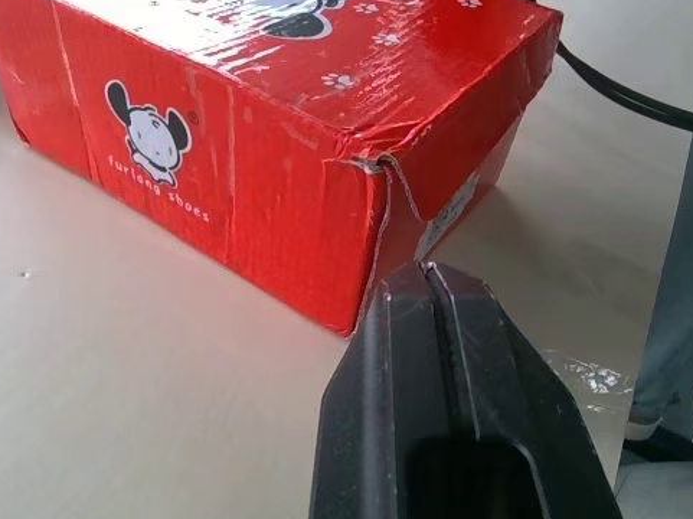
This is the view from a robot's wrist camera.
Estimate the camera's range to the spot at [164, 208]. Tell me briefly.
The scene depth at the spot at [164, 208] is 23.1 cm.

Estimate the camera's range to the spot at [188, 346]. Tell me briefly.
The scene depth at the spot at [188, 346] is 20.5 cm.

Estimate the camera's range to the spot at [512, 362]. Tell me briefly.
The scene depth at the spot at [512, 362] is 6.5 cm.

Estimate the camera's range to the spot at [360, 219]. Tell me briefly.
The scene depth at the spot at [360, 219] is 17.3 cm.

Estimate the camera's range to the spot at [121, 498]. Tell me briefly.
The scene depth at the spot at [121, 498] is 17.0 cm.

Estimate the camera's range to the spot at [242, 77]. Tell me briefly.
The scene depth at the spot at [242, 77] is 17.7 cm.

